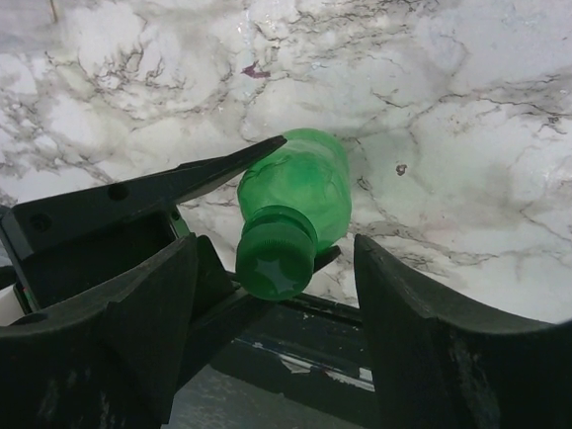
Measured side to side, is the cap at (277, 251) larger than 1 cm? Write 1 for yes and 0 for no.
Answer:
1
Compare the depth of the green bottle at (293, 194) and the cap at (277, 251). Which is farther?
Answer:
I'd go with the green bottle.
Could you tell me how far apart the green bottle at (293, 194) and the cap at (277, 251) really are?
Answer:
roughly 4.6 cm
